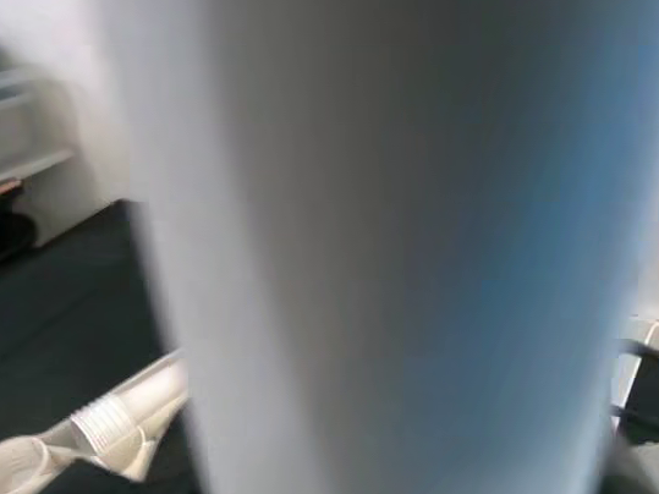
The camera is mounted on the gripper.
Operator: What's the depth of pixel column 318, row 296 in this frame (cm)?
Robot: Roughly 6.1 cm.
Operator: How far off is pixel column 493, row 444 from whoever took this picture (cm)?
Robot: It's 6.5 cm away.
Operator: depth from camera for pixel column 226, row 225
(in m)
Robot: I'd estimate 0.060 m.
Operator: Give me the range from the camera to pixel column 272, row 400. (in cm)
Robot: Close to 6.7 cm.
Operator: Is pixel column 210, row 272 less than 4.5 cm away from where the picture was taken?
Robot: Nope
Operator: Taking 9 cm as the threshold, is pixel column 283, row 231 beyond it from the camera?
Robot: Nope
